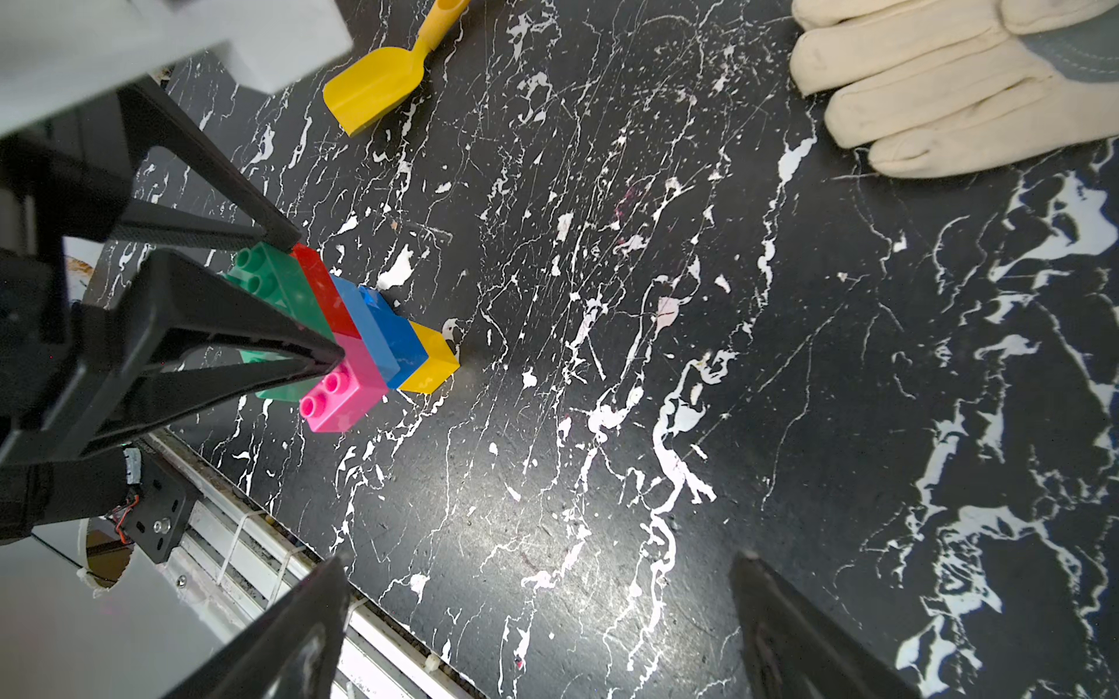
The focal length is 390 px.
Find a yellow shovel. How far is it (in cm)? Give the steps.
Location: (363, 93)
Edges: (334, 115), (450, 26)
Apparent span = √((450 - 334)² + (115 - 26)²) = 146 px
Actual span ≈ 12.4 cm
Depth = focal length · actual span / apparent span = 390 · 12.4 / 146 = 33.1 cm
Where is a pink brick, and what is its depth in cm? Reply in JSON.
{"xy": [351, 389], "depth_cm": 17.5}
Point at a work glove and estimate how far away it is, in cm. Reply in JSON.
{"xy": [969, 93], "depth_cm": 19.6}
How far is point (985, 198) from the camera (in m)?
0.201
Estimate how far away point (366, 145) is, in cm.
36.5
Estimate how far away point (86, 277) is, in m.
0.553
